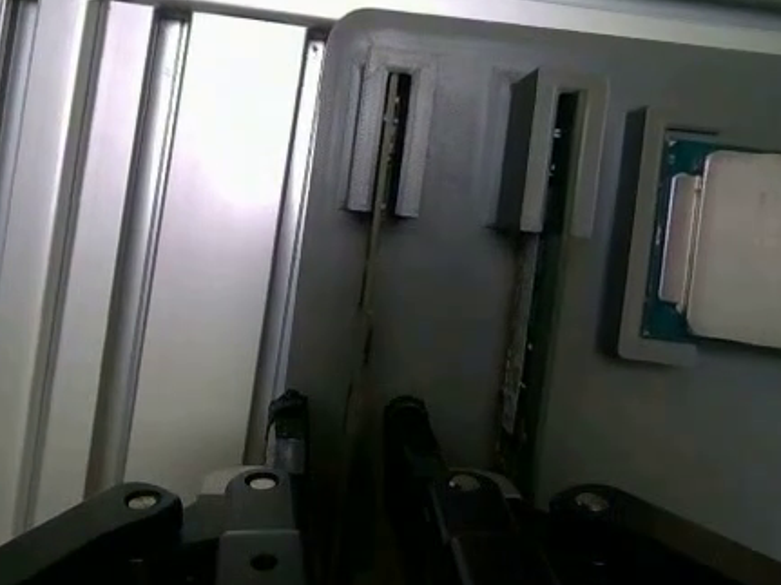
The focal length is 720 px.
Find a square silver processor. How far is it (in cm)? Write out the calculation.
Location: (765, 256)
Edge pixels: (757, 344), (776, 155)
Size in pixels = sqrt((776 - 757)**2 + (344 - 155)**2) = 190 px
Real size ~ 4.2 cm
Depth = focal length * real size / size in pixels = 720 * 4.2 / 190 = 15.9 cm
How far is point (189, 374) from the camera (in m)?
0.18
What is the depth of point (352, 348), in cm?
17.2
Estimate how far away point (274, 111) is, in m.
0.18
